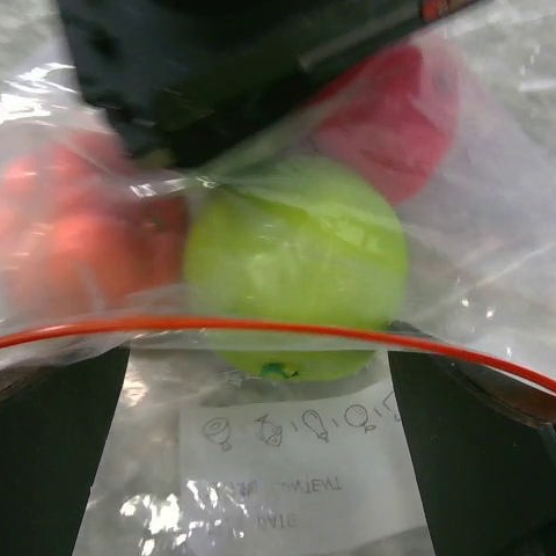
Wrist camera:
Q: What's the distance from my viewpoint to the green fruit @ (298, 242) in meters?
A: 0.143 m
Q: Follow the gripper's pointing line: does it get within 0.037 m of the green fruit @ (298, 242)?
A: yes
